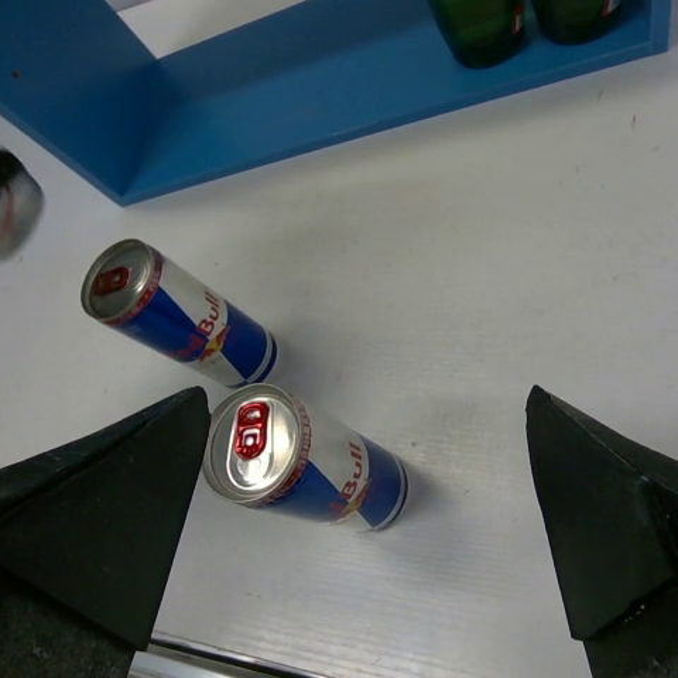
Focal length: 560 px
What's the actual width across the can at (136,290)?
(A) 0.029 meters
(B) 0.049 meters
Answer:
(B)
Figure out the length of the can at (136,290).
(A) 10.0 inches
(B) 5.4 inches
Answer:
(B)
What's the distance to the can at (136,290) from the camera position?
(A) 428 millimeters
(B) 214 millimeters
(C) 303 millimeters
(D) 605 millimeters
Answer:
(C)
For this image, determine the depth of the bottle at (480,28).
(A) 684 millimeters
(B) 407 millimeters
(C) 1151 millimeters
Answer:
(B)
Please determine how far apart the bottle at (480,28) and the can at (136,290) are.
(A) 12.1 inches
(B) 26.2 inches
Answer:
(A)
